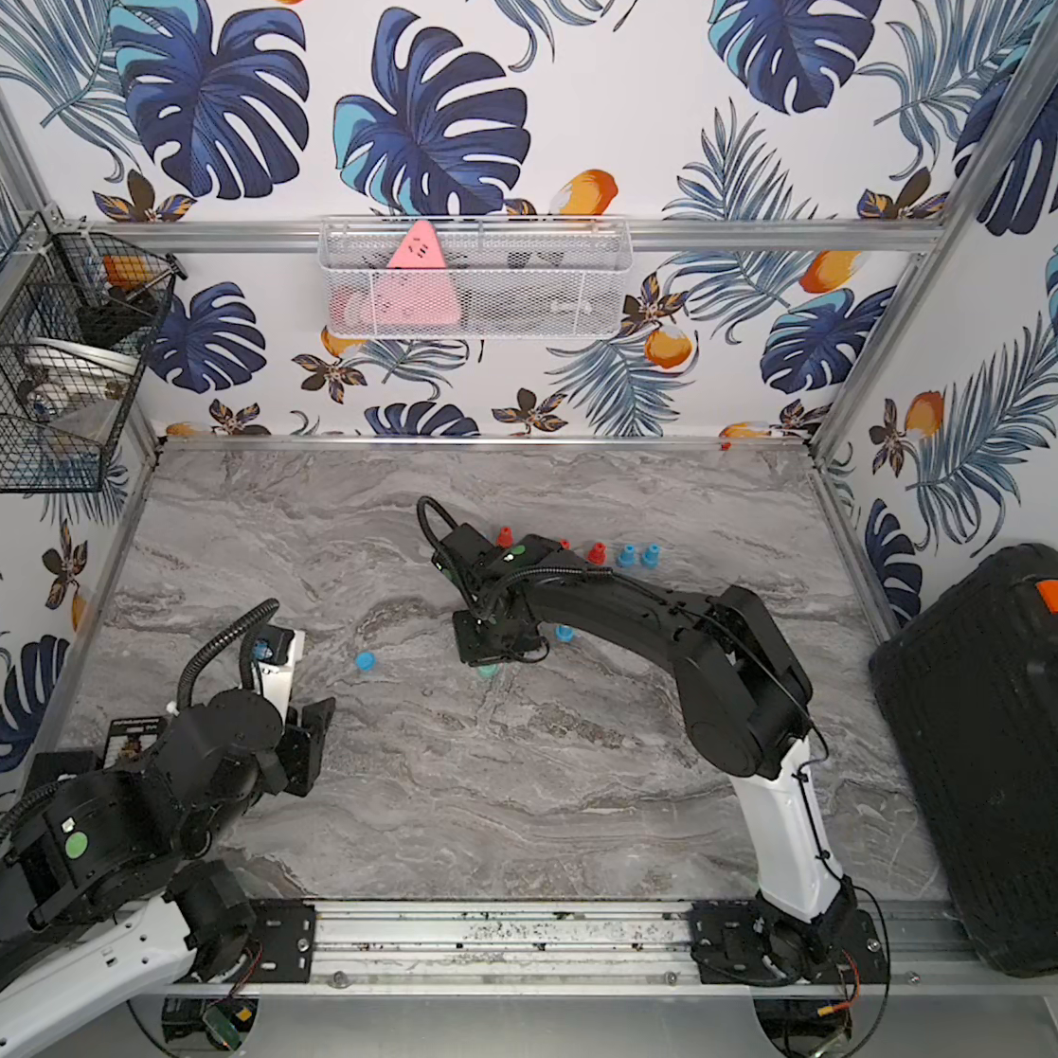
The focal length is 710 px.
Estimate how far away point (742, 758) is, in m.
0.538
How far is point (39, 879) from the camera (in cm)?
45.2
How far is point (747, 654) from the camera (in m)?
0.591
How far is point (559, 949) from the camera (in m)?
0.768
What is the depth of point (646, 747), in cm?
90.3
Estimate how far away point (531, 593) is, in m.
0.674
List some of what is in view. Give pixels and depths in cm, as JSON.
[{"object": "aluminium base rail", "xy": [602, 950], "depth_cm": 76.9}]
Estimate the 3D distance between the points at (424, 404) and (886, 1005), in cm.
99.1
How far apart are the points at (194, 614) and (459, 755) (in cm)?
43.8
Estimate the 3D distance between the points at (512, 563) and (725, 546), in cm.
53.5
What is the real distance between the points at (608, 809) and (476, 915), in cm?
19.7
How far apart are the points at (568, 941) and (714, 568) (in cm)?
56.2
